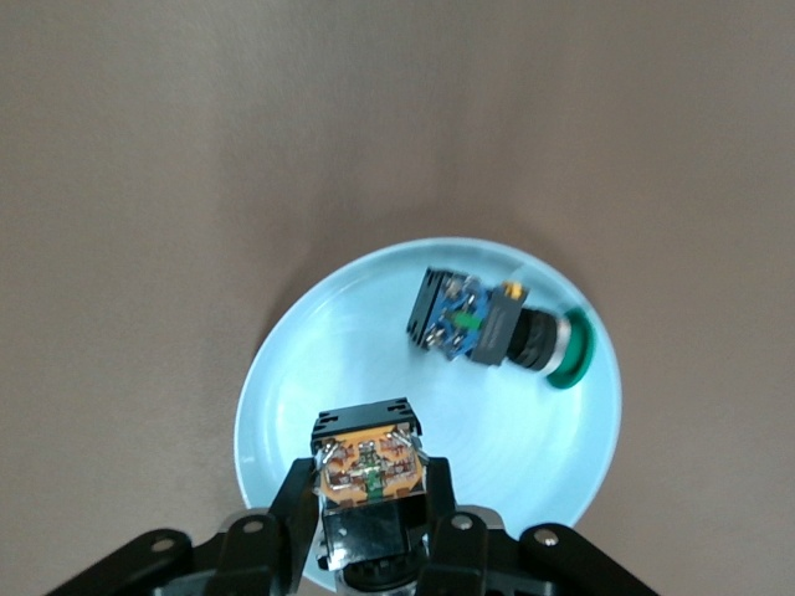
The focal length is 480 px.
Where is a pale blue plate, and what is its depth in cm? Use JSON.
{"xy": [326, 360], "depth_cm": 22.3}
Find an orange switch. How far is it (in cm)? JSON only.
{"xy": [368, 463], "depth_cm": 15.2}
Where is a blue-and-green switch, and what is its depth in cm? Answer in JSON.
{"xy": [492, 327], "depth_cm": 20.2}
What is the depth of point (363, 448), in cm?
15.4
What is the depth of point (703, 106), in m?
0.233
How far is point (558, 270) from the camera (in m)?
0.238
